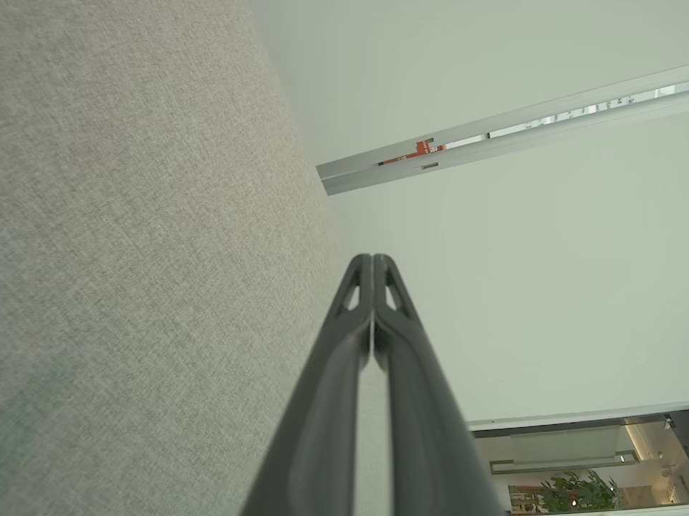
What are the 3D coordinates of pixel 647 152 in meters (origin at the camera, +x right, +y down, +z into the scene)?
(0.581, -0.203, 0.623)

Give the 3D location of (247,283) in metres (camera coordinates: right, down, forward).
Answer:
(-0.066, 0.017, 0.240)

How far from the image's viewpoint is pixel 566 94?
0.59 m

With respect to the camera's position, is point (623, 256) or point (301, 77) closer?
point (301, 77)

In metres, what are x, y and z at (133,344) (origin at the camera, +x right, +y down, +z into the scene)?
(-0.095, 0.039, 0.162)

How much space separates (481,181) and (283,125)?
1.684 ft

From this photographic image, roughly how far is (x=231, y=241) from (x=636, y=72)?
2.408ft

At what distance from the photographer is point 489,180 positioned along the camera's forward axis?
0.71m

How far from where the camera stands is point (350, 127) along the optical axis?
0.70m

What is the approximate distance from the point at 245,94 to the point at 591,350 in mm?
1057

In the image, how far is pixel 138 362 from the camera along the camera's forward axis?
16.3 cm

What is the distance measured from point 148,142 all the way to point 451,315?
0.87m

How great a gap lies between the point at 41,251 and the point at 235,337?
0.369 feet

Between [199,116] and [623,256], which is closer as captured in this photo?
[199,116]

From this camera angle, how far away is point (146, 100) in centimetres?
18.7

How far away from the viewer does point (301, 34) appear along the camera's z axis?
2.046 ft

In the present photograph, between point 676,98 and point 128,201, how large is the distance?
84.2 centimetres

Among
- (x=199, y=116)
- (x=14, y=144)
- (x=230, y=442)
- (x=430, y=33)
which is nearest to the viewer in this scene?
(x=14, y=144)

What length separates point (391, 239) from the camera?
0.83m

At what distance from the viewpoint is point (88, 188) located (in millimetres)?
153

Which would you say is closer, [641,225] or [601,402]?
[641,225]

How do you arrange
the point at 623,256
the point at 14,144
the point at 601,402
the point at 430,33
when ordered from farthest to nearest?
the point at 601,402, the point at 623,256, the point at 430,33, the point at 14,144

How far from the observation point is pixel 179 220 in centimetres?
19.6
